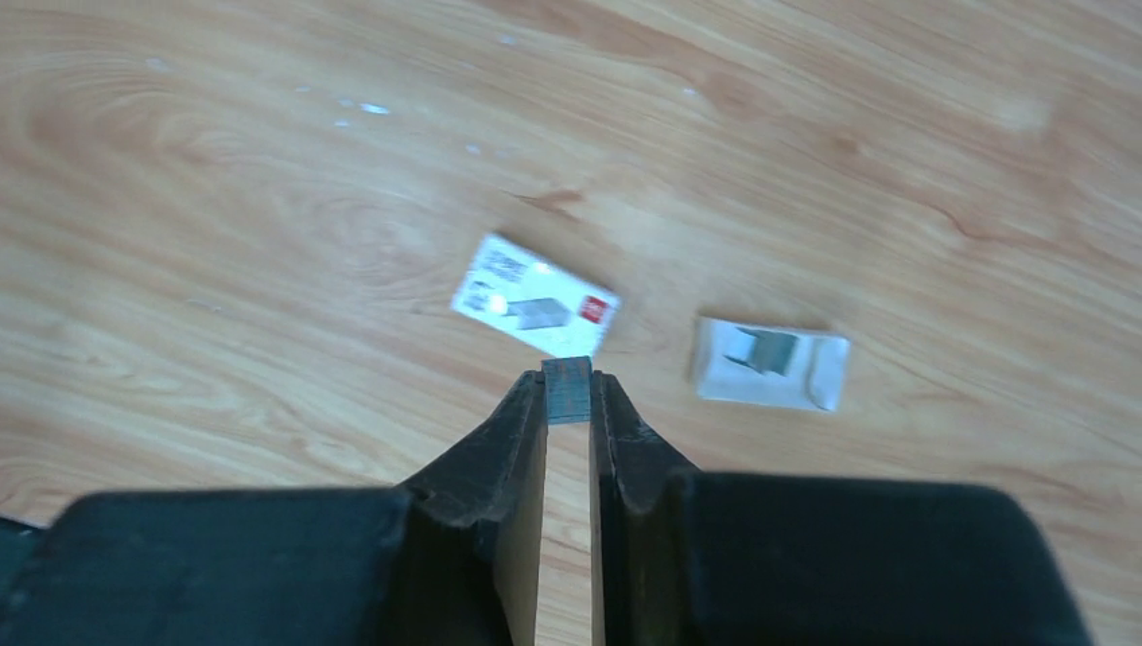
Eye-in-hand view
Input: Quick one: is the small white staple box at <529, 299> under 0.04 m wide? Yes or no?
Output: yes
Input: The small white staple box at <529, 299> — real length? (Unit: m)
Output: Based on the photo, the length of the small white staple box at <529, 299> is estimated at 0.054 m.
